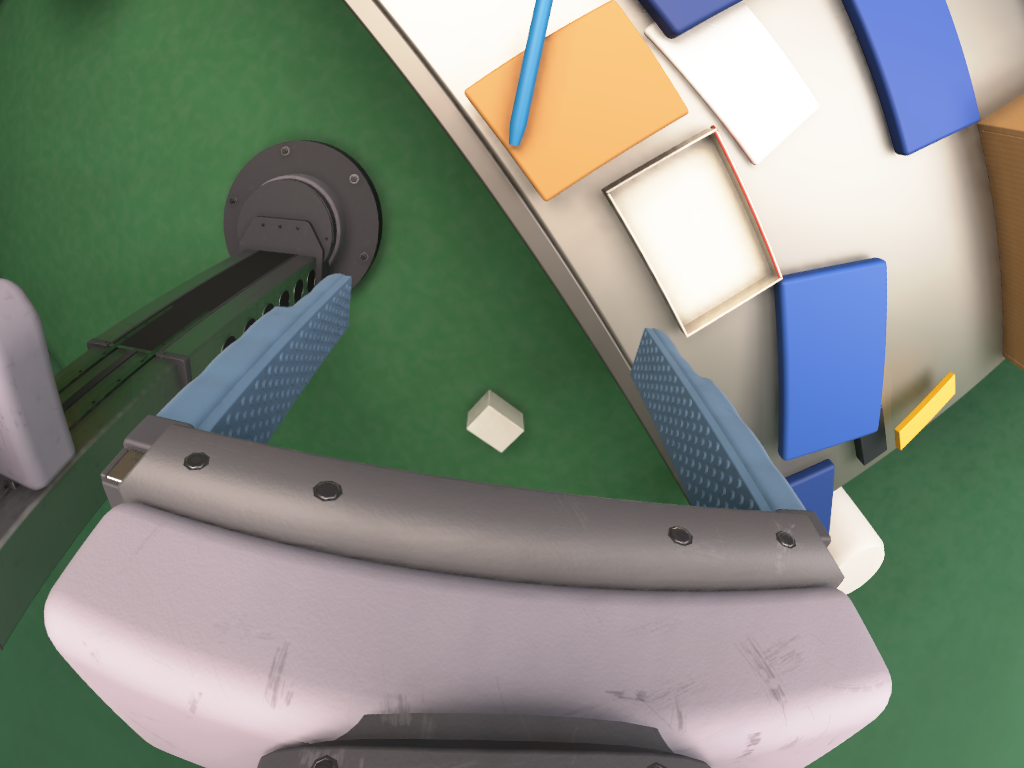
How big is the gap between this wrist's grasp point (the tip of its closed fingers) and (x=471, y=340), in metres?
1.22

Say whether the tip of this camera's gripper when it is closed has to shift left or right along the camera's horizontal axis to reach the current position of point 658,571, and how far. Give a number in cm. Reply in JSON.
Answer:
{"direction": "right", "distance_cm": 2.9}

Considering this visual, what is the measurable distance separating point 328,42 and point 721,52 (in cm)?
104.1

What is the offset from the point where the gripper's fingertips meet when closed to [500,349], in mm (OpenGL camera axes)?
(-27, 77, -1222)

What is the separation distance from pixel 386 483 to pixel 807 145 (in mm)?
684

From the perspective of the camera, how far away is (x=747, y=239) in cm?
56.8

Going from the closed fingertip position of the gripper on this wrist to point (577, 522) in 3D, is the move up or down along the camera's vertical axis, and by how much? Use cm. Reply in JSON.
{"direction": "down", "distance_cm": 4.8}

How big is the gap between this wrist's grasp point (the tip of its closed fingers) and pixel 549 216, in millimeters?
397

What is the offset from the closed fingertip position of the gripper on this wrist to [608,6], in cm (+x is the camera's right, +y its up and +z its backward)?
(10.0, 33.8, -15.3)

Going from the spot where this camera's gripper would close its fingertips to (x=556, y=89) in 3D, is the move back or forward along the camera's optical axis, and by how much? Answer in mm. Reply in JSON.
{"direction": "forward", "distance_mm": 195}

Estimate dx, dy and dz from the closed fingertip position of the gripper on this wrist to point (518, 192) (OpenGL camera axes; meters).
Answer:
(0.015, 0.203, -0.339)

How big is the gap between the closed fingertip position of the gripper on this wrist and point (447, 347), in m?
1.23

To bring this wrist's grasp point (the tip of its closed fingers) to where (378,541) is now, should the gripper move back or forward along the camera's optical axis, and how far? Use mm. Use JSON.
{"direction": "back", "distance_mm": 143}

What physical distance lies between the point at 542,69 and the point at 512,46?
11.2 cm

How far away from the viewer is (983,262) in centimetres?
56.8

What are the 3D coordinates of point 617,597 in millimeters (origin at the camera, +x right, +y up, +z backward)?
(15, -30, -62)

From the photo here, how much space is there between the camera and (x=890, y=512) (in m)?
1.29

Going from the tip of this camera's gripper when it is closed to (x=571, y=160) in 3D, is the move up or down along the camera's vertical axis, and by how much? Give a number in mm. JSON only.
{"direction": "up", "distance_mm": 193}

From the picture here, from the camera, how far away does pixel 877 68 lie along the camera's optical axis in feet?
1.38

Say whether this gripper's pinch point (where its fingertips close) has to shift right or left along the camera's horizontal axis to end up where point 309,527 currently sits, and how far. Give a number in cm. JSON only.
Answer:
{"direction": "left", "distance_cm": 2.2}
